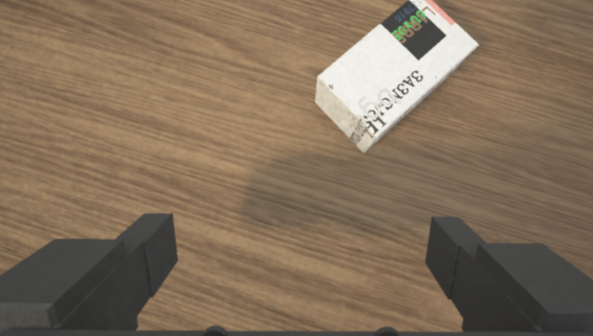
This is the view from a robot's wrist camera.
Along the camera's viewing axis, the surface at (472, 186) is 174 mm out.
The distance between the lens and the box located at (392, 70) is 151 mm.
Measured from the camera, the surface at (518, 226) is 169 mm away.
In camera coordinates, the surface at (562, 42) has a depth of 189 mm.
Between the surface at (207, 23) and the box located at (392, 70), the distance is 115 mm.
